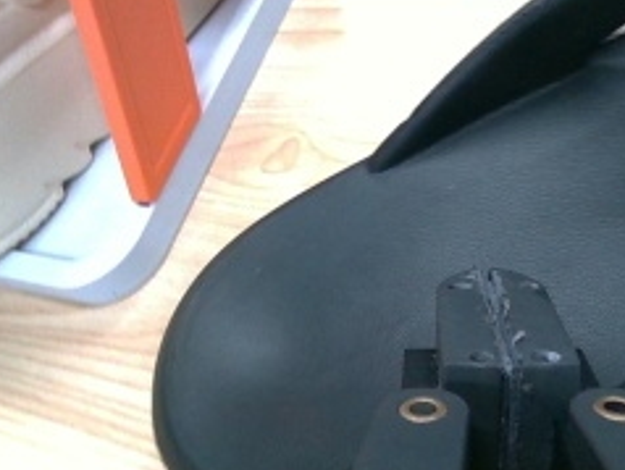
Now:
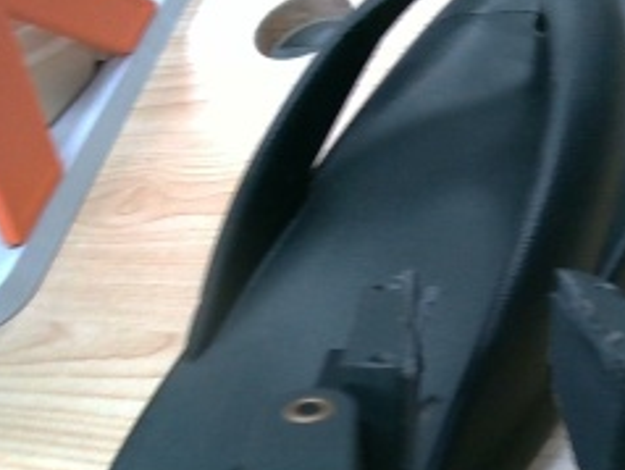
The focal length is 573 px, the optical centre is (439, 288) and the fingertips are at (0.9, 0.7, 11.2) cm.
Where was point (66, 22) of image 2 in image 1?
out of view
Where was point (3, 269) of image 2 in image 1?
[131, 231]
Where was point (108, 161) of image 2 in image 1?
[250, 98]
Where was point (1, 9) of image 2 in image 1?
out of view
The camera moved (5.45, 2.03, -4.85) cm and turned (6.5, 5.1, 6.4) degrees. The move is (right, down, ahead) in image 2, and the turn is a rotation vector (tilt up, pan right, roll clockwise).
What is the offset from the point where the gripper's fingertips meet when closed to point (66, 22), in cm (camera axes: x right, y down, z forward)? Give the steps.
In image 1: out of view, so can't triangulate
Estimated depth ≈ 23.3 cm
Right of the camera ≈ -15.3 cm
Down from the camera ≈ -11.0 cm
Offset = (right, down, depth) − fingertips = (-15.3, -11.0, 23.3) − (0.9, 0.7, 11.2) = (-16.2, -11.7, 12.1) cm
If I closed now, would that point be between the fingertips? no
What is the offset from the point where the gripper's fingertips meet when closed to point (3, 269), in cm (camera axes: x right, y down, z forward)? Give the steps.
In image 1: (131, 231)
Lens distortion: small
Corrected for the turn = (131, 231) rotated by (-6.5, -5.1, -6.4) degrees = (61, 334)
Shift in y = 334 − 269 = 65 px
Pixels from centre = 334 − 288 = 46 px
Depth = (focal length × move down − pixels from centre × move ahead) ÷ shift = (573 × 2.03 − 46 × (-4.85)) ÷ 65 = (1163.19 − (-223.1)) ÷ 65 = 1386.29 ÷ 65 = 21.3 cm
Right of the camera ≈ -16.4 cm
Down from the camera ≈ -0.7 cm
Offset = (right, down, depth) − fingertips = (-16.4, -0.7, 21.3) − (0.9, 0.7, 11.2) = (-17.3, -1.4, 10.1) cm
If I closed now, would that point be between the fingertips? no
